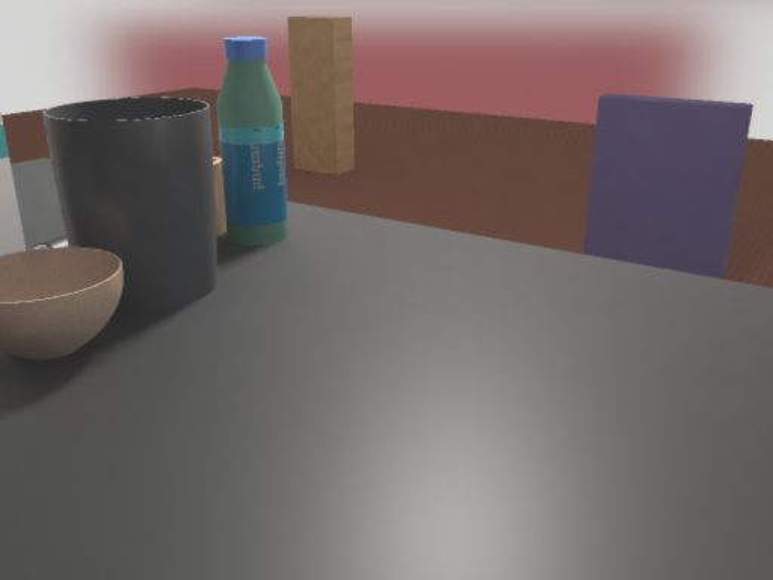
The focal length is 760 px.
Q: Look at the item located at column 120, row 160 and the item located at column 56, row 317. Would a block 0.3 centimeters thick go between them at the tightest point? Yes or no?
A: Yes
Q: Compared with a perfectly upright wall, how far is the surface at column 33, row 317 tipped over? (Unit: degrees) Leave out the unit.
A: 9
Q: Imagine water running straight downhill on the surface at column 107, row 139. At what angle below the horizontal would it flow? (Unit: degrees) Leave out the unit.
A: 90
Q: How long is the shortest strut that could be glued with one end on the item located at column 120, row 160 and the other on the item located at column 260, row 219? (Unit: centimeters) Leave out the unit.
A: 5.1
